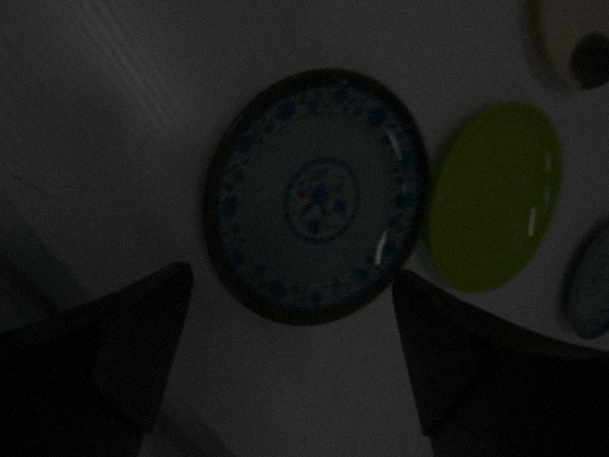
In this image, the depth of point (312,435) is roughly 11.3 in.
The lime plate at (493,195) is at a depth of 11.7 in.
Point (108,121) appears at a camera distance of 6.8 in.
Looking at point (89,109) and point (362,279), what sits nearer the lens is point (89,109).
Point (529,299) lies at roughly 14.7 in from the camera.
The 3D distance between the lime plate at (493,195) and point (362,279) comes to 5.3 in.
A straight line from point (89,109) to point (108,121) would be 0.3 in long.
